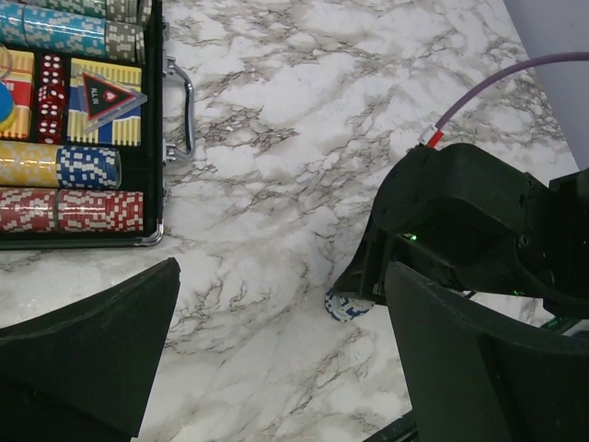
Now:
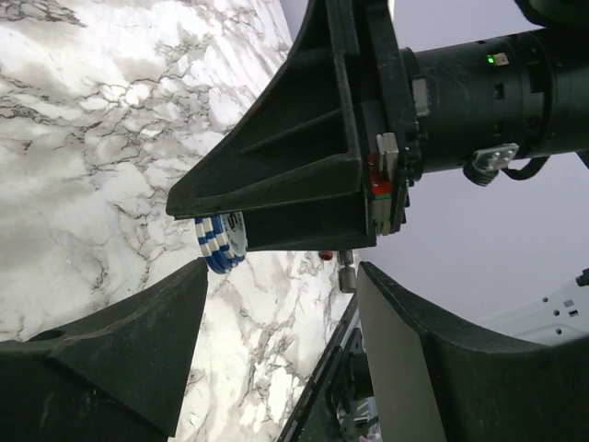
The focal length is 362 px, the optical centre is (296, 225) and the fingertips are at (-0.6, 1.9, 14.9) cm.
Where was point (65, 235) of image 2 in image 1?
[288, 250]
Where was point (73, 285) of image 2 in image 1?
[291, 275]
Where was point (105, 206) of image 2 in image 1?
[308, 233]
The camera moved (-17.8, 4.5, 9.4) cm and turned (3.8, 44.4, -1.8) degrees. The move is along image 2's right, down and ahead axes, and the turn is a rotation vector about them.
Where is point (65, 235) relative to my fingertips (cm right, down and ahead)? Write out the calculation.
In image 1: (288, 250)
Lens distortion: small
With the camera's turn undone = (288, 250) rotated by (-3.8, -44.4, 1.8) degrees = (-78, 286)
Disparity in x = -78 - 65 = -143 px
Pixels from centre = -78 - 296 = -374 px
Depth = (focal length * move right - pixels from centre * move ahead) / disparity = (362 * (-17.8) - (-374) * 9.4) / (-143) = (-6443.6 - (-3515.6)) / (-143) = -2928 / (-143) = 20.5 cm
Right of the camera ≈ -13.3 cm
Down from the camera ≈ 0.6 cm
From the fingertips = (right, down, depth) - fingertips = (-13.3, 0.6, 20.5) - (-0.6, 1.9, 14.9) = (-12.7, -1.3, 5.6) cm
Between the fingers? no
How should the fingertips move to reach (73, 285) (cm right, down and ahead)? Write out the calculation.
In image 1: (291, 275)
Lens distortion: small
With the camera's turn undone = (291, 275) rotated by (-3.8, -44.4, 1.8) degrees = (-75, 322)
Disparity in x = -75 - 73 = -148 px
Pixels from centre = -75 - 296 = -371 px
Depth = (focal length * move right - pixels from centre * move ahead) / disparity = (362 * (-17.8) - (-371) * 9.4) / (-148) = (-6443.6 - (-3487.4)) / (-148) = -2956.2 / (-148) = 20.0 cm
Right of the camera ≈ -12.6 cm
Down from the camera ≈ 3.4 cm
From the fingertips = (right, down, depth) - fingertips = (-12.6, 3.4, 20.0) - (-0.6, 1.9, 14.9) = (-12.0, 1.5, 5.1) cm
Between the fingers? no
